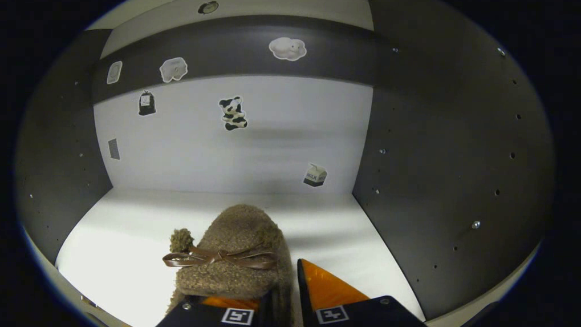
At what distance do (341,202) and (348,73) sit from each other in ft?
0.785

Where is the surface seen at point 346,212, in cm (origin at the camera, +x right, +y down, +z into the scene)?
(9.3, 8.9, 27.6)

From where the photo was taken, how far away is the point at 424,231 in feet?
0.450

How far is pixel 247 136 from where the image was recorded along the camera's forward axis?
0.262 meters

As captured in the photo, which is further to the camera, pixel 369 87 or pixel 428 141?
pixel 369 87

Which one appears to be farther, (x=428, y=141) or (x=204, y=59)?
(x=204, y=59)

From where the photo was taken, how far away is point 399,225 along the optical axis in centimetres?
18.1

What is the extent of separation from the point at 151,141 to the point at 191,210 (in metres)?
0.150

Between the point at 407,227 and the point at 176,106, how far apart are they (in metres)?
0.360

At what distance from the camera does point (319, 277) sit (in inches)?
3.86

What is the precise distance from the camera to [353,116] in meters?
0.262

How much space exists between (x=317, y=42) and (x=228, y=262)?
0.981 feet

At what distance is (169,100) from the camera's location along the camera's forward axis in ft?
0.707

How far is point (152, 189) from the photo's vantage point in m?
0.282

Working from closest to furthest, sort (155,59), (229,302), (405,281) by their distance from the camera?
(229,302) → (405,281) → (155,59)

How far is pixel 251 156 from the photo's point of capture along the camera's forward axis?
27.7 cm

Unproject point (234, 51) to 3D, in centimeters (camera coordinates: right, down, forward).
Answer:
(-7.5, -17.8, 19.9)

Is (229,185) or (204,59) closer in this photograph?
(204,59)

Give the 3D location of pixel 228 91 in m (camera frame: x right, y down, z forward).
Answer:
(-0.085, -0.116, 0.227)

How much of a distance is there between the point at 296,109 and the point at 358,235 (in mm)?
220

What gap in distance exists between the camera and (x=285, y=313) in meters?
0.071

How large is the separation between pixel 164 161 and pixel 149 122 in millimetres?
83

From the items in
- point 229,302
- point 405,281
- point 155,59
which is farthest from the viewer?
point 155,59
